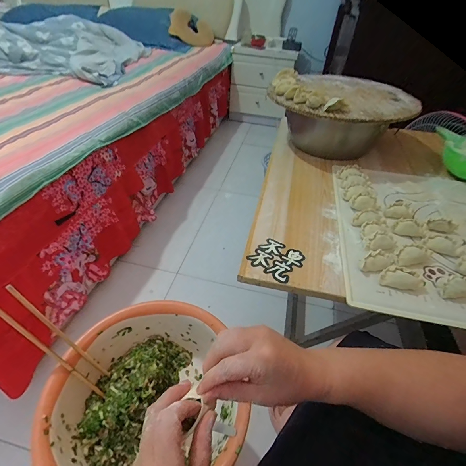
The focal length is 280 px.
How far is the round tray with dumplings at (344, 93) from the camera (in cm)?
66.5
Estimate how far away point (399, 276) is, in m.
0.392
